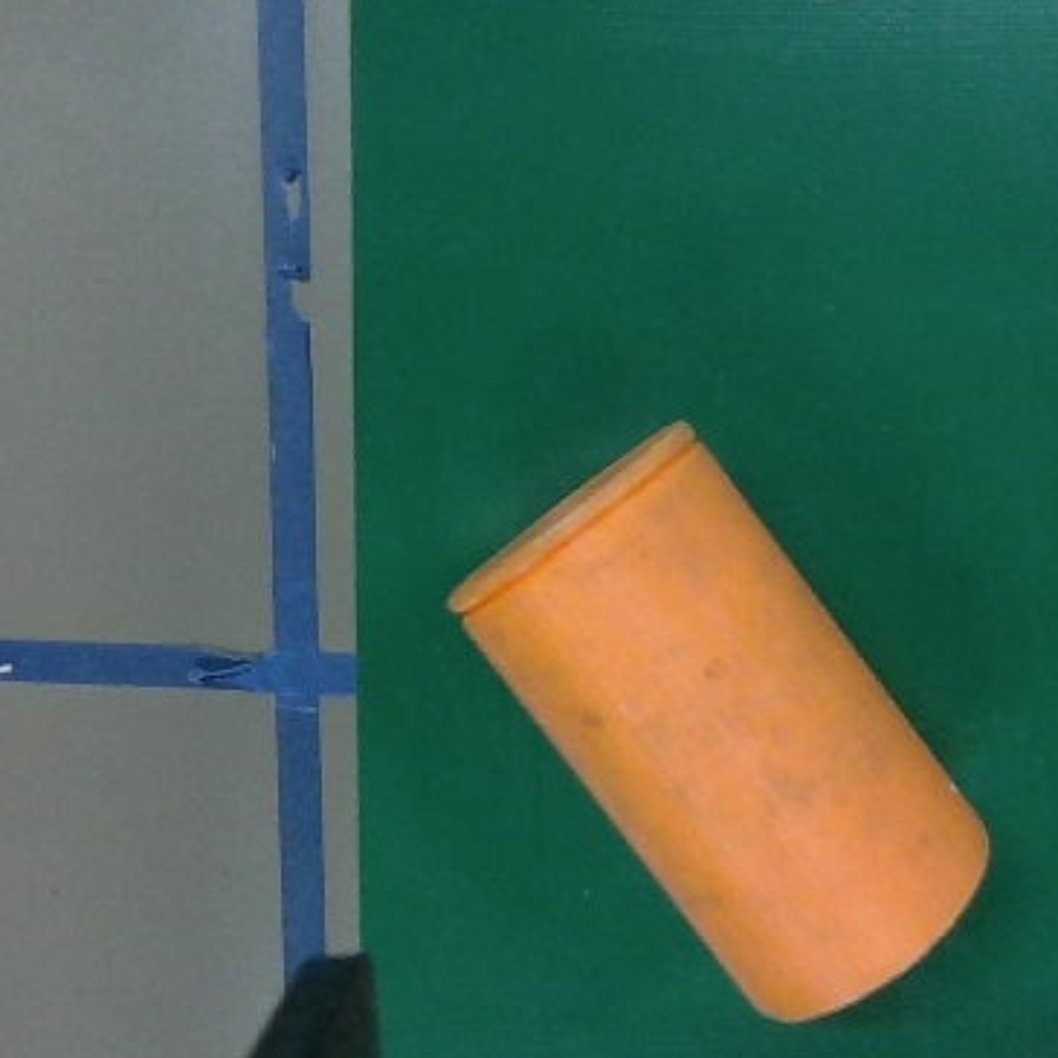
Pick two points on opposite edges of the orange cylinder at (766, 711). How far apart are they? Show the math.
Physical size ≈ 4.5 cm
Edge pixels: (615, 826), (853, 647)
Size in pixels = √((853 − 615)² + (826 − 647)²) = 298 px
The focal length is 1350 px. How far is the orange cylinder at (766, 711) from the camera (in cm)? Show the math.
Depth = focal length × physical size / size in pixels = 1350 × 4.5 / 298 = 20.4 cm
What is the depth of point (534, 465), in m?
0.222
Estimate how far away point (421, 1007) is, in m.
0.234
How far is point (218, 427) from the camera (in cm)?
29.6
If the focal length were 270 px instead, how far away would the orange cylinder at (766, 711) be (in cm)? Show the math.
Depth = focal length × physical size / size in pixels = 270 × 4.5 / 298 = 4.1 cm
